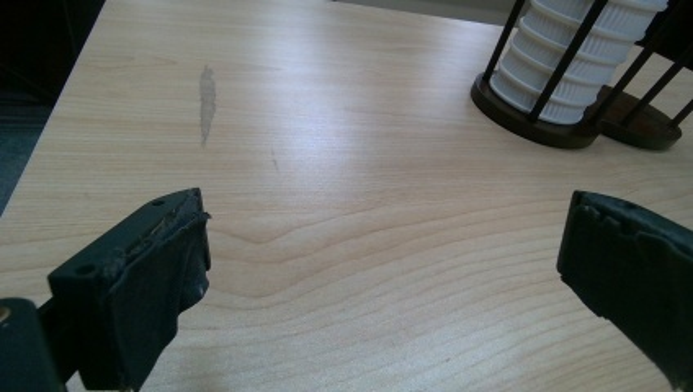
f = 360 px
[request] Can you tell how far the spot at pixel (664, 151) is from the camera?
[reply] Its depth is about 30.8 cm.
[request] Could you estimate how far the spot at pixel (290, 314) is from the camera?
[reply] About 12.7 cm from the camera.
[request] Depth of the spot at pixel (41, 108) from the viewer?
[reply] Roughly 117.9 cm from the viewpoint.
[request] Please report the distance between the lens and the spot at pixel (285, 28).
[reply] The depth is 32.8 cm.
